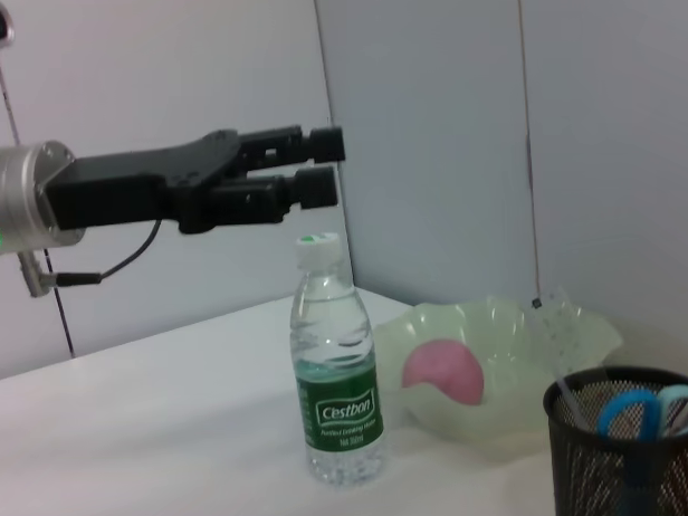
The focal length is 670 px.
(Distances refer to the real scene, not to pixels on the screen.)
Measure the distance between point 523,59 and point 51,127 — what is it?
533mm

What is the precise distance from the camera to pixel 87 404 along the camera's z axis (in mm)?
694

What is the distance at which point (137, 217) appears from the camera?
14.98 inches

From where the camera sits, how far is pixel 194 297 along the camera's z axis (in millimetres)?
914

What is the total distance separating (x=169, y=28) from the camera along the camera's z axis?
0.838 metres

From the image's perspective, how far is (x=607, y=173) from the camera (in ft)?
1.852

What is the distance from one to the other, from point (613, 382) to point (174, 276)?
0.641 meters

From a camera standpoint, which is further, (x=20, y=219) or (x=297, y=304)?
(x=297, y=304)

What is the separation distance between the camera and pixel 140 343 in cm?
85.7

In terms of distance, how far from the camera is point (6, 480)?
0.566m

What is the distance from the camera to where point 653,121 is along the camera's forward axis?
1.695 ft

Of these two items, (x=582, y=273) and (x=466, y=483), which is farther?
(x=582, y=273)

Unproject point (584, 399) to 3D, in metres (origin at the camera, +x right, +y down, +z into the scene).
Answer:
(0.135, 0.079, 0.379)

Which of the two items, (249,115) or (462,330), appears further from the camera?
(249,115)

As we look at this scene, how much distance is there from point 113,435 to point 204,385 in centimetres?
10.7

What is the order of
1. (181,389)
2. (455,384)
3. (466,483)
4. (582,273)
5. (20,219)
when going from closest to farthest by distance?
(20,219) → (466,483) → (455,384) → (582,273) → (181,389)

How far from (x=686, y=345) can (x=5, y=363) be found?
2.410 ft

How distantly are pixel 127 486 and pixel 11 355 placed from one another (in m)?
0.377

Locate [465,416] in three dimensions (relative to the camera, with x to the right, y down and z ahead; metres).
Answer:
(0.088, 0.114, 0.489)

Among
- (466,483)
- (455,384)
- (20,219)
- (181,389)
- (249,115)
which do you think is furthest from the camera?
(249,115)

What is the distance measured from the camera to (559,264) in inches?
25.09

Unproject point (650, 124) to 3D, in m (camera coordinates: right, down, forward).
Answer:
(0.235, -0.102, 0.520)

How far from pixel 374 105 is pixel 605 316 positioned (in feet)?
1.320
